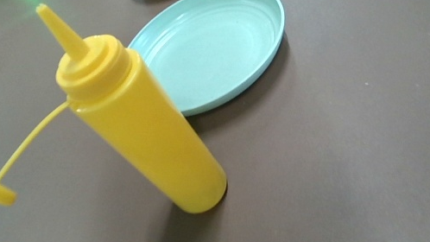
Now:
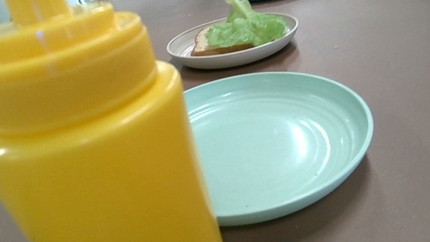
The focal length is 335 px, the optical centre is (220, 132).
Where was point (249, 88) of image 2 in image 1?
[199, 4]
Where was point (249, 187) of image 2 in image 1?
[210, 83]
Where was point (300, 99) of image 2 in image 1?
[239, 4]
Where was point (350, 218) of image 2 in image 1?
[274, 86]
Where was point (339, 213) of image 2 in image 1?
[268, 85]
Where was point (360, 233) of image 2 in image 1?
[280, 94]
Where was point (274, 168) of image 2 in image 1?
[225, 66]
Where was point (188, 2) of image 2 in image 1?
out of view
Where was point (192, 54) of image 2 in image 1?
out of view
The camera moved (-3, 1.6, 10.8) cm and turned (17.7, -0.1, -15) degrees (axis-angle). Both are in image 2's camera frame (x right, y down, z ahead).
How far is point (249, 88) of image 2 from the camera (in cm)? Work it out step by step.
Match in image 1: (199, 4)
Lens distortion: small
Corrected for the turn = (199, 4) rotated by (-17.7, 0.1, 15) degrees = (220, 111)
Disparity in x = 220 - 249 = -29 px
Pixels from centre = 220 - 220 = 0 px
Depth = (focal length × move right - pixels from centre × move ahead) / disparity = (335 × (-3) - 0 × 10.8) / (-29) = (-1005 - 0) / (-29) = -1005 / (-29) = 34.7 cm
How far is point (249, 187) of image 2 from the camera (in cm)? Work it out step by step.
Match in image 1: (210, 83)
Lens distortion: small
Corrected for the turn = (210, 83) rotated by (-17.7, 0.1, 15) degrees = (210, 185)
Disparity in x = 210 - 249 = -39 px
Pixels from centre = 210 - 220 = -10 px
Depth = (focal length × move right - pixels from centre × move ahead) / disparity = (335 × (-3) - (-10) × 10.8) / (-39) = (-1005 - (-108)) / (-39) = -897 / (-39) = 23.0 cm
